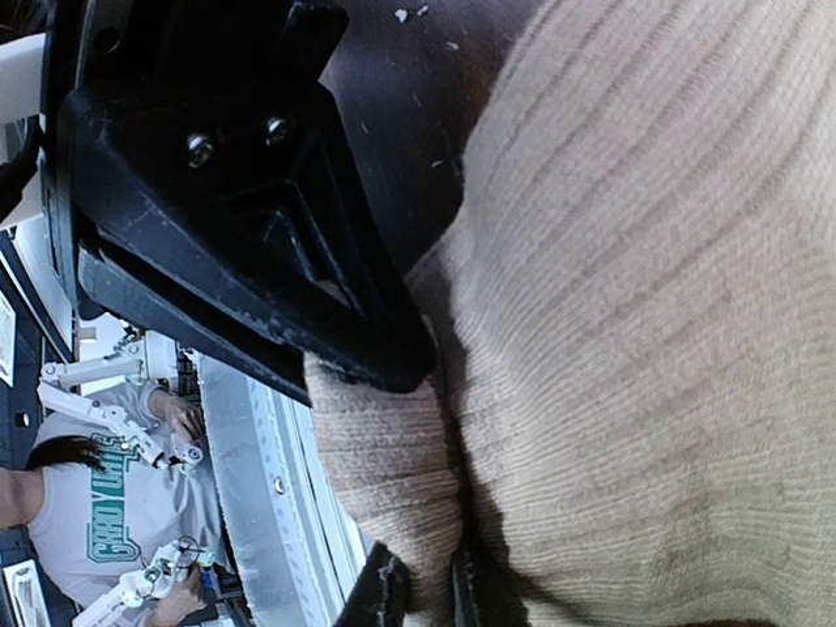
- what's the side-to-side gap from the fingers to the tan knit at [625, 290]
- Right 0.027 meters
